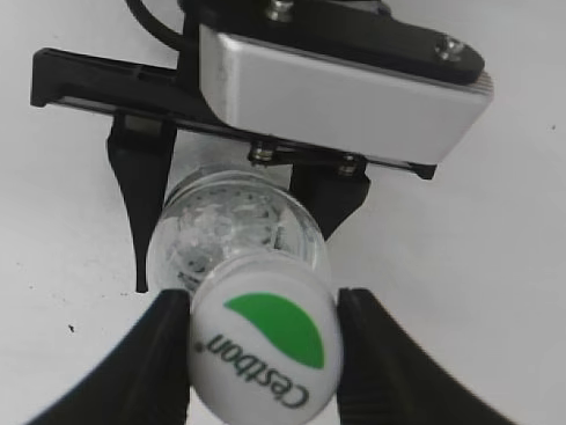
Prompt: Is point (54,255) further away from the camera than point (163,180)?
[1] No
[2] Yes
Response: 2

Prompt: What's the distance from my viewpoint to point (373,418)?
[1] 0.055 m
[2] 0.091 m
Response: 2

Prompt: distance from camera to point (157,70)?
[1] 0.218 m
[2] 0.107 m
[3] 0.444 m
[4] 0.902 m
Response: 1

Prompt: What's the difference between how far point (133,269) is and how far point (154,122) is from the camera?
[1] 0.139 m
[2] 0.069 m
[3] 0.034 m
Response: 2

